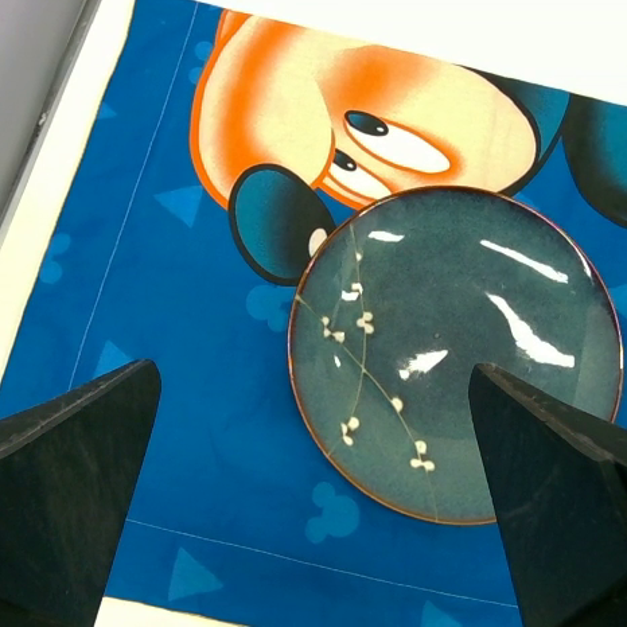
Which sits nearest the claw tips: the dark blue plate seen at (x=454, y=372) or the cartoon placemat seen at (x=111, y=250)? Answer in a sentence.
Answer:
Comparing distances from the fingertips to the dark blue plate and to the cartoon placemat, the shorter one belongs to the dark blue plate.
